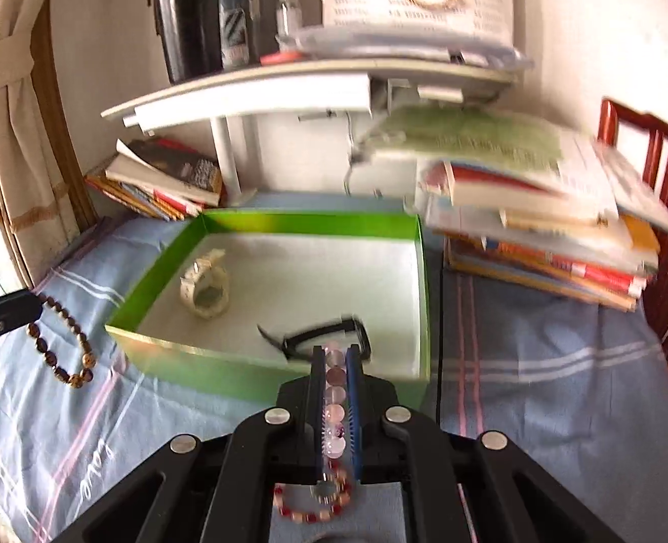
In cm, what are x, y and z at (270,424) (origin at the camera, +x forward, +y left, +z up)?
(7.3, 1.6, -4.0)

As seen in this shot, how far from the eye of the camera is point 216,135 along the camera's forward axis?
48.1cm

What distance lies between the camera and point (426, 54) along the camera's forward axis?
0.650ft

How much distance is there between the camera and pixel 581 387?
0.691 feet

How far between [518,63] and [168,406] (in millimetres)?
455

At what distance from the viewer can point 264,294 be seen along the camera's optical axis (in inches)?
13.99

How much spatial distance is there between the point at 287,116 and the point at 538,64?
454 millimetres

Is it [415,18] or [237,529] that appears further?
[415,18]

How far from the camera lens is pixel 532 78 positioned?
359 mm

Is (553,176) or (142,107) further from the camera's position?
(142,107)

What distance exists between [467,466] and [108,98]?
812 mm

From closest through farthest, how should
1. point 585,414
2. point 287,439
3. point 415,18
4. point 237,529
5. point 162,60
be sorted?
point 237,529, point 287,439, point 585,414, point 415,18, point 162,60

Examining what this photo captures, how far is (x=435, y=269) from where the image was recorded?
36.4 centimetres

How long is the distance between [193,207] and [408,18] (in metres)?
0.443

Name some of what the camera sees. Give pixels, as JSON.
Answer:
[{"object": "red bead bracelet", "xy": [315, 501]}, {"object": "pale pink bead bracelet", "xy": [335, 403]}]

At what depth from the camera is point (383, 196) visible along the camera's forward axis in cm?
56.9

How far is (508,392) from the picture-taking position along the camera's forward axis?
232 mm

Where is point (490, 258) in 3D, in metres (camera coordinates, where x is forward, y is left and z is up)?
(0.339, -0.186, 0.016)
